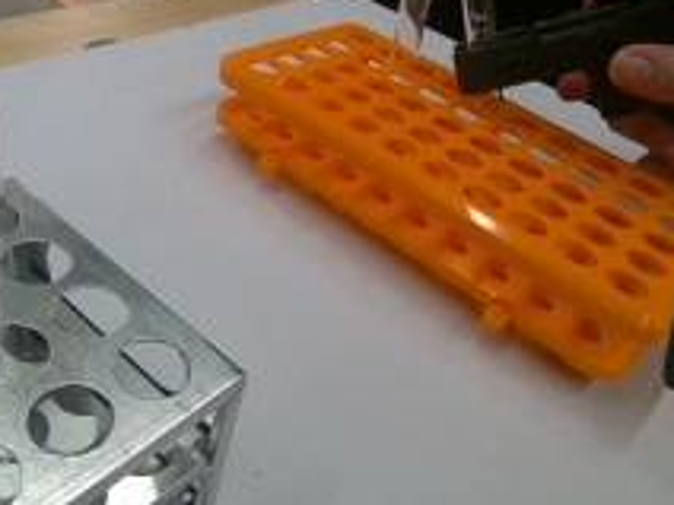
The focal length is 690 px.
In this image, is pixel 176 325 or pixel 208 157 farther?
pixel 208 157

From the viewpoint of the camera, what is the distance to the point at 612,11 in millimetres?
346

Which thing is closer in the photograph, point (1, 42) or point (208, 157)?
point (208, 157)

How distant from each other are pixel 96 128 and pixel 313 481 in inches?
9.09

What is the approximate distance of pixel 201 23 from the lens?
503 mm

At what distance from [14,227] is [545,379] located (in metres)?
0.22

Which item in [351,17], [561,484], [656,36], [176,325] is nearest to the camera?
[176,325]

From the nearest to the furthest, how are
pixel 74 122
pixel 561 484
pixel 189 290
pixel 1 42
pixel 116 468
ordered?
pixel 116 468, pixel 561 484, pixel 189 290, pixel 74 122, pixel 1 42

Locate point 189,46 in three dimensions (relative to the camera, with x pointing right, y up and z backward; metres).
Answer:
(-0.104, 0.144, -0.470)

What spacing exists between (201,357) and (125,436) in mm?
29

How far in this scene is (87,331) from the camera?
16.5 centimetres

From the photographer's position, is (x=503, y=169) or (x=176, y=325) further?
(x=503, y=169)

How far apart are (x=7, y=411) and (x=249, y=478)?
106 millimetres

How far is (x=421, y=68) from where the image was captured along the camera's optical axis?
16.19 inches

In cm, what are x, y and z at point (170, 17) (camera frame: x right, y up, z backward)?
(-13.7, 19.3, -54.9)

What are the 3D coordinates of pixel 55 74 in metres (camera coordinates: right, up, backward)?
(-0.170, 0.108, -0.398)

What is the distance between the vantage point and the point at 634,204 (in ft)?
1.12

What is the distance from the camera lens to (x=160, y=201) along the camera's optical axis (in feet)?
1.09

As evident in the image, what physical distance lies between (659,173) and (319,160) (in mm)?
176

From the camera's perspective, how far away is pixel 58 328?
0.533ft

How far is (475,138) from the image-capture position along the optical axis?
1.165 feet

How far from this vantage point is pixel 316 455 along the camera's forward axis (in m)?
0.24

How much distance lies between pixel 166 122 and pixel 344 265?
0.14m
